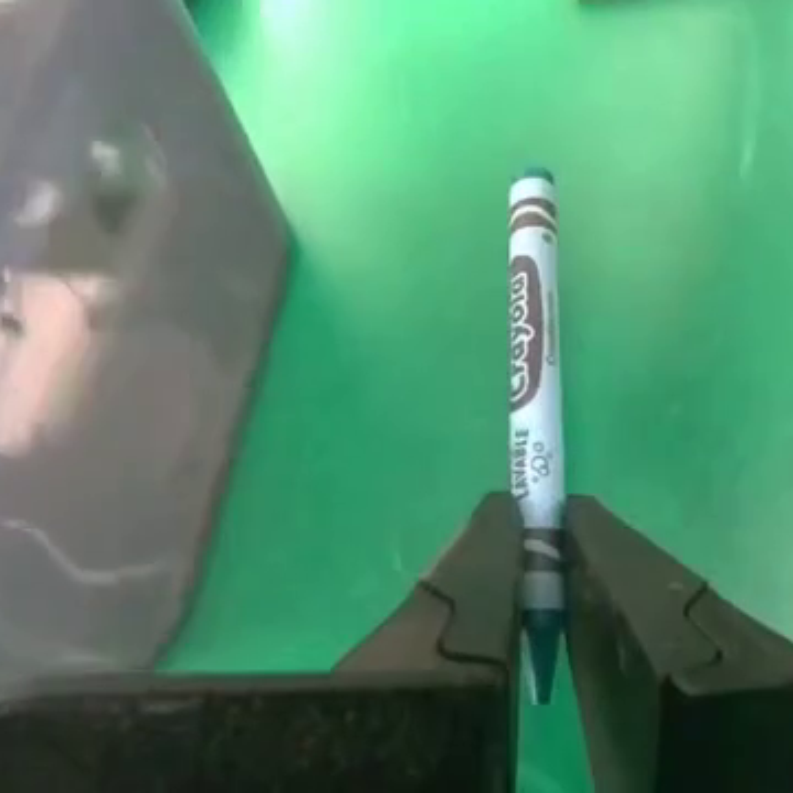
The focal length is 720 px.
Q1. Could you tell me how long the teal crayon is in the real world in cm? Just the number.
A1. 8.1

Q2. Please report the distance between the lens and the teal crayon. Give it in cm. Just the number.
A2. 10.9

